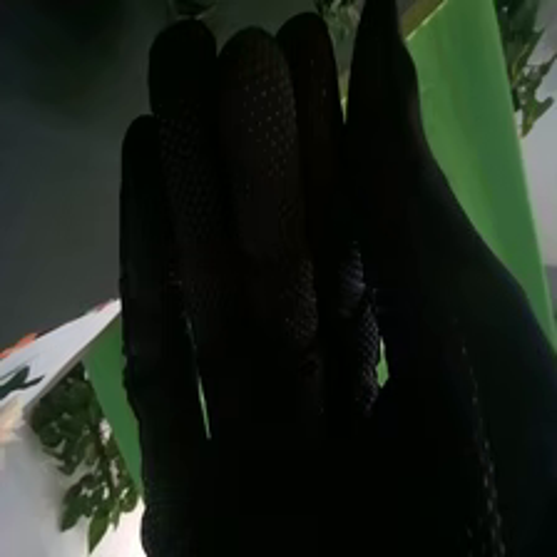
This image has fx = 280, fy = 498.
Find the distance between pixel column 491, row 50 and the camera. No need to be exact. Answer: Around 1.16 m.
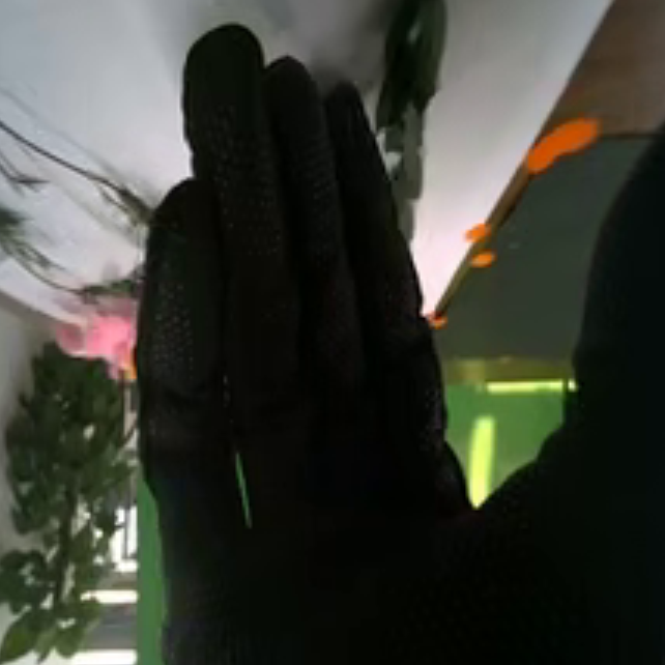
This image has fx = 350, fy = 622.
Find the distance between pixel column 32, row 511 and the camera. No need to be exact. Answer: Around 2.41 m.
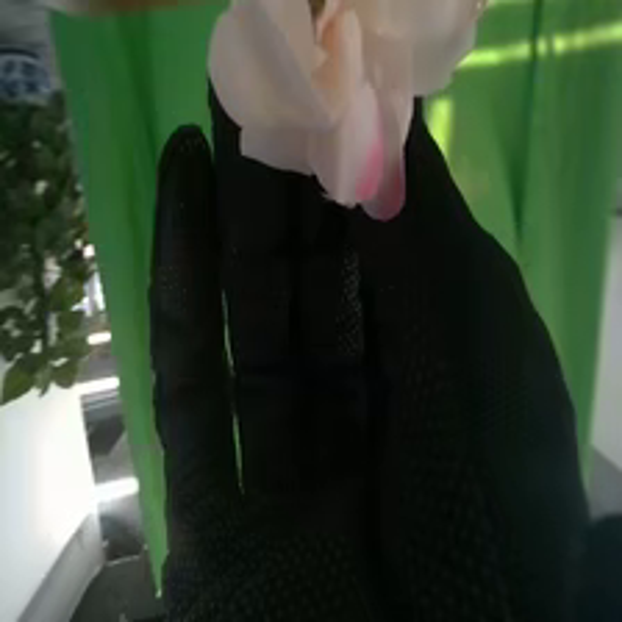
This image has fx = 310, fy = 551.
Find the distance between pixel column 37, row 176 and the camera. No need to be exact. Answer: Around 2.22 m.
